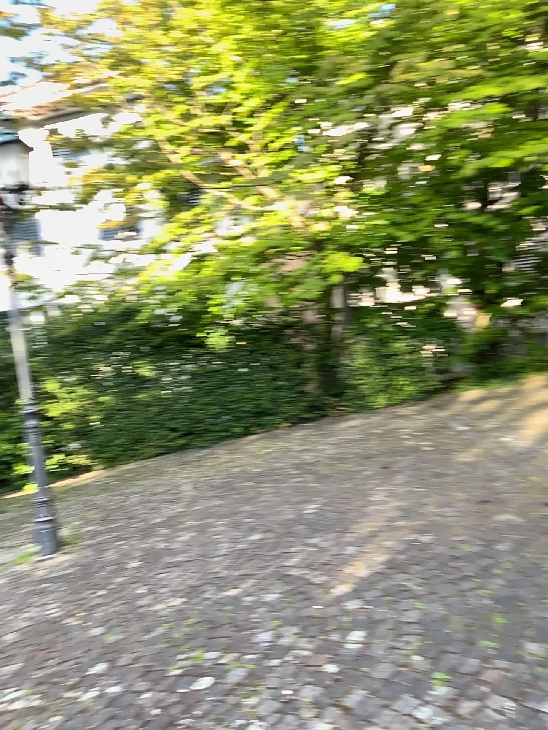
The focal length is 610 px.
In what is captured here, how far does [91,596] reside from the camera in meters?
3.76

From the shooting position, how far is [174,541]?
4.58 metres

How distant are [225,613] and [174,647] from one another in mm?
354

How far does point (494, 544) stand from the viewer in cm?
326

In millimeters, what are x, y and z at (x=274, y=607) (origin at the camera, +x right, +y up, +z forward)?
(6, -1263, 3057)

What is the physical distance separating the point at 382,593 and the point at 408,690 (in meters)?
0.80

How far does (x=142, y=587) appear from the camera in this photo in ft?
12.2

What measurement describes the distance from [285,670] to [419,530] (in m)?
1.55

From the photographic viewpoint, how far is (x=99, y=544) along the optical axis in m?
4.98

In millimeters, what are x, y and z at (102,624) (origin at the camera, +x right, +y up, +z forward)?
(-915, -1440, 3264)

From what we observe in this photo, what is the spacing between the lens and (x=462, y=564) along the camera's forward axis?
3078 mm

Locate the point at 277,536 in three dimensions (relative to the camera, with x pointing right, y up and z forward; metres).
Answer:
(0.03, -1.26, 4.25)

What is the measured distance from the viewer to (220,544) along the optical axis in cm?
429

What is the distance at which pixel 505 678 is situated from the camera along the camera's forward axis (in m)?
2.11

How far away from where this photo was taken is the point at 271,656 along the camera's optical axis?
2.58m
